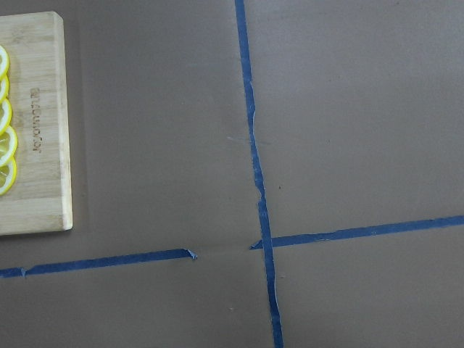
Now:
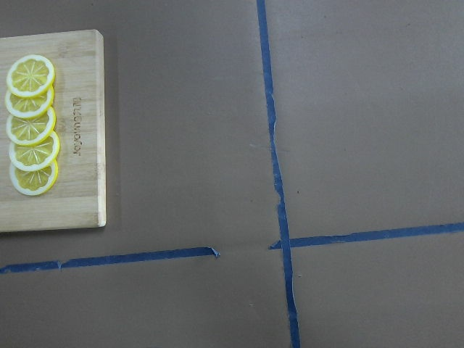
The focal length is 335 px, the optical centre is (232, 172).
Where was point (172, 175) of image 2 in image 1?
[143, 172]
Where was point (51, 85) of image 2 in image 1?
[5, 74]
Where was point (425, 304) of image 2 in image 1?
[414, 302]
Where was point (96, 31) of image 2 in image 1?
[54, 13]
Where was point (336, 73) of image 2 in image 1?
[319, 58]
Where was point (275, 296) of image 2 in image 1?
[256, 299]
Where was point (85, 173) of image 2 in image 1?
[46, 172]
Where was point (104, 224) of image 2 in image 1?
[70, 227]
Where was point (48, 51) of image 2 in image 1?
[1, 37]
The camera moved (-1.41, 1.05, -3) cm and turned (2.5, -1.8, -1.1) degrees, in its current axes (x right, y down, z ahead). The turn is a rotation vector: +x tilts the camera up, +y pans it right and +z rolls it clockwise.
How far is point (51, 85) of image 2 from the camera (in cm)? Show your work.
Same point in image 1: (5, 74)
Lens distortion: small
Corrected for the turn = (5, 74) rotated by (-2.5, 1.8, 1.1) degrees = (24, 87)
Disparity in x = 24 - 51 = -27 px
Pixels from centre = 24 - 232 = -208 px
Depth = (focal length * move right - pixels from centre * move ahead) / disparity = (335 * (-1.41) - (-208) * (-3)) / (-27) = (-472.35 - 624) / (-27) = -1096.35 / (-27) = 40.6 cm
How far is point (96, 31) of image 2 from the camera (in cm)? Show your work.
Same point in image 1: (54, 13)
Lens distortion: small
Corrected for the turn = (54, 13) rotated by (-2.5, 1.8, 1.1) degrees = (73, 30)
Disparity in x = 73 - 96 = -23 px
Pixels from centre = 73 - 232 = -159 px
Depth = (focal length * move right - pixels from centre * move ahead) / disparity = (335 * (-1.41) - (-159) * (-3)) / (-23) = (-472.35 - 477) / (-23) = -949.35 / (-23) = 41.3 cm
